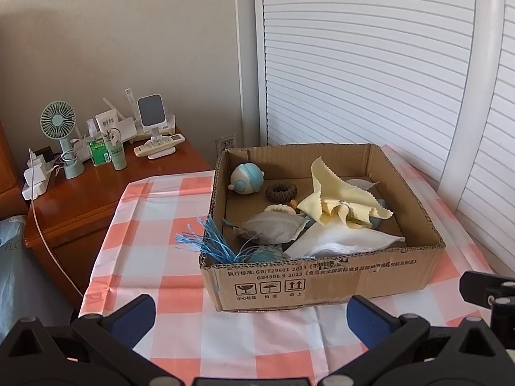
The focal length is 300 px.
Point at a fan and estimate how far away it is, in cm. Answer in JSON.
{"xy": [59, 128], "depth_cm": 61.4}
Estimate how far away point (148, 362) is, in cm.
6.8
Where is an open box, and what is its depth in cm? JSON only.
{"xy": [317, 278], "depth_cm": 28.0}
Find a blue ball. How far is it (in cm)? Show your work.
Pixel: (252, 176)
Edges: (239, 194), (255, 164)
Apparent span = √((255 - 239)² + (194 - 164)²) = 34 px
Physical span ≈ 5.1 cm
Depth = focal length × physical span / apparent span = 300 × 5.1 / 34 = 45.0 cm
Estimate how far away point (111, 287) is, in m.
0.341
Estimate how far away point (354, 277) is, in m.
0.281
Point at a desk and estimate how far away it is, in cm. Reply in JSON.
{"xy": [159, 239], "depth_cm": 41.1}
